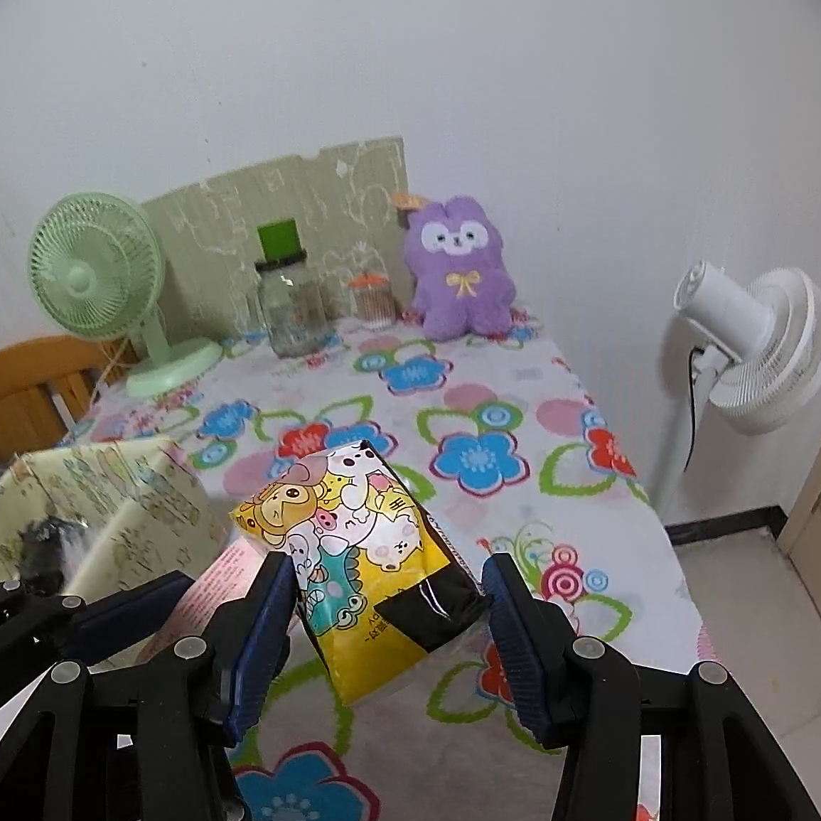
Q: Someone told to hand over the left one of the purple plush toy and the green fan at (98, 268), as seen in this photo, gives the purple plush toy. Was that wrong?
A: yes
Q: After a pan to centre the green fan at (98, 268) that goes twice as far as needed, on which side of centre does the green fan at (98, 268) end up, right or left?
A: right
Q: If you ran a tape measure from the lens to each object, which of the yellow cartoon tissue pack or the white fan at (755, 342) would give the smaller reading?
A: the yellow cartoon tissue pack
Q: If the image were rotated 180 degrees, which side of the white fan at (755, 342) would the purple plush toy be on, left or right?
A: right
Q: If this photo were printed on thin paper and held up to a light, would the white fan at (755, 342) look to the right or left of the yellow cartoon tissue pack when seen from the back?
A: left
